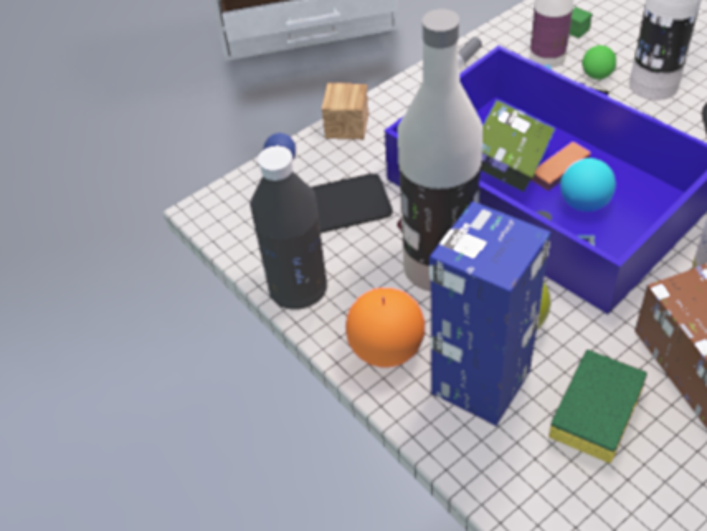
Operator: Estimate the camera's range to the ball at column 587, row 186. Use centimeters.
Robot: 93.8
Operator: Could you estimate how far the cube at column 346, row 111 is from the camera (centimeters)?
Robot: 105.2
Operator: Give me the range from the camera to the surface at column 686, row 498. Use centimeters.
Robot: 75.9
Operator: So how far away from us is the bottle at column 288, row 234 in this picture (centimeters)?
Robot: 83.4
Operator: At what distance from the camera does the surface at column 516, row 103 appear (centimeters)?
Robot: 109.6
